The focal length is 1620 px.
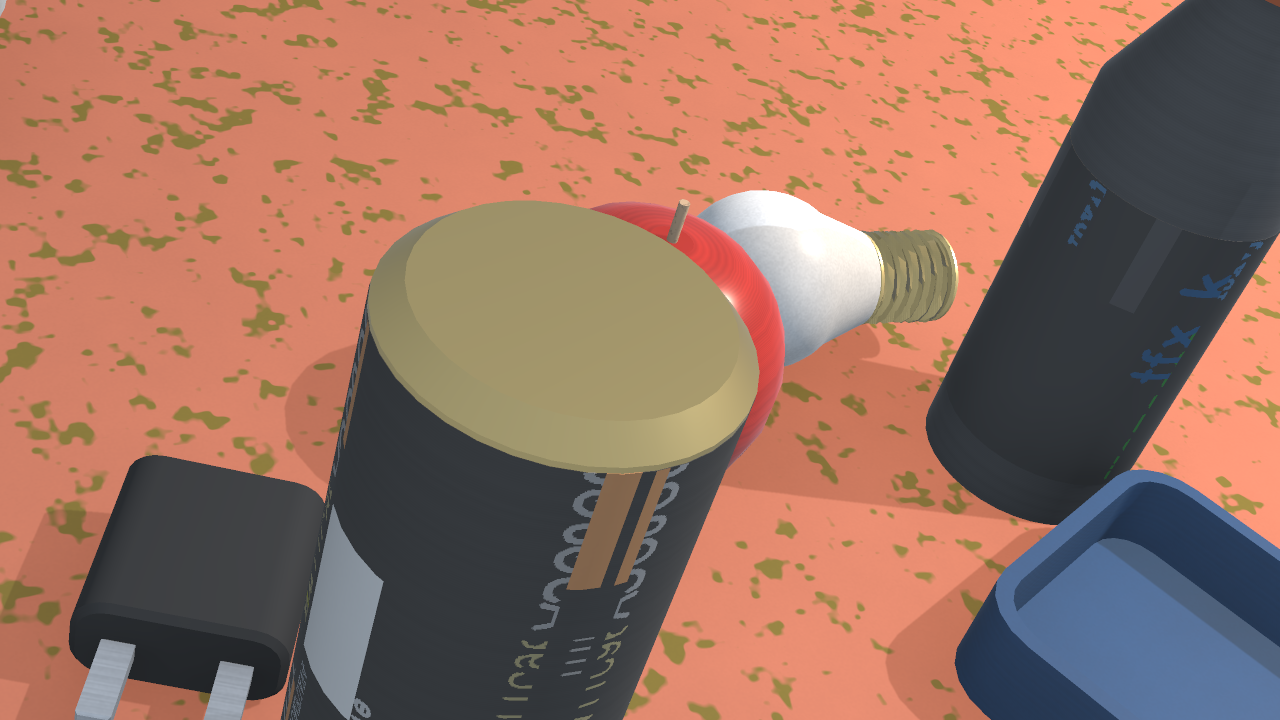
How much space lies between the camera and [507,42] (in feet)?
1.760

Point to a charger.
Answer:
(196, 586)

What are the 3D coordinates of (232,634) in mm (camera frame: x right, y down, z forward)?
(-75, 51, 301)

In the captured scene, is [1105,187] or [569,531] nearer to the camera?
[569,531]

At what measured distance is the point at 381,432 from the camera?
0.206m

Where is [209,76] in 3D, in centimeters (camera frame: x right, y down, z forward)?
(-12.6, -8.3, 47.5)

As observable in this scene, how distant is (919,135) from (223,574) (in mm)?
331

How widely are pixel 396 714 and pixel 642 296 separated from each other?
0.069 m

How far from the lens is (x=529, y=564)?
20.6 centimetres

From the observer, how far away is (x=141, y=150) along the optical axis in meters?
0.439

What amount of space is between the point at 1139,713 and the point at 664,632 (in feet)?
0.367

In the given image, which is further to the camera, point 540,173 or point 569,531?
point 540,173

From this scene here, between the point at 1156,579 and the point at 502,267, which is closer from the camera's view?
the point at 502,267

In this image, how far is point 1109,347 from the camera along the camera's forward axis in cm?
38.3

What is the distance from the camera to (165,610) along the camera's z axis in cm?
30.0

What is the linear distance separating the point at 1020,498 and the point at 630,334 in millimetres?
230

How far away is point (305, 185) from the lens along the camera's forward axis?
0.446 metres

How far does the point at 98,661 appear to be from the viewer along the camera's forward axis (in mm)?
297
